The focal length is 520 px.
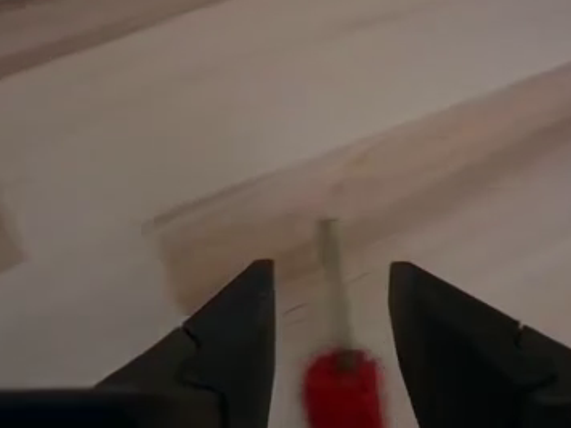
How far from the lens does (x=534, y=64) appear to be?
14.1 cm

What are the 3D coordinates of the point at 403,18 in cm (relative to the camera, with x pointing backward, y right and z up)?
(-13.4, 3.1, 5.1)

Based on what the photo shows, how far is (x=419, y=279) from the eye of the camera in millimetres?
95

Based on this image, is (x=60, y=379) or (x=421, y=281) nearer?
(x=421, y=281)

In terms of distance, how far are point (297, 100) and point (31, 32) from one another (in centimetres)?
6.4

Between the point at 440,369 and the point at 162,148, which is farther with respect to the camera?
the point at 162,148

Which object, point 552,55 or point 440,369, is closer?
point 440,369

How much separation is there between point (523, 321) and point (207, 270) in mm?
89

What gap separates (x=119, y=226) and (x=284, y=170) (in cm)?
4.2

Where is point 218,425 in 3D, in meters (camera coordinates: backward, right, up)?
(-0.058, -0.007, -0.023)

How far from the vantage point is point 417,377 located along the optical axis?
91 millimetres

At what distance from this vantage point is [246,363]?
0.231ft

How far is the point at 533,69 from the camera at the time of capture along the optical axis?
0.141 meters

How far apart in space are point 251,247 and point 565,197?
0.090 metres

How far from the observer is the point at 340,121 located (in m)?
0.132

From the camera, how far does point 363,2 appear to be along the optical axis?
0.131m

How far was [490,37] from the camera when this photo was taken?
5.44 inches
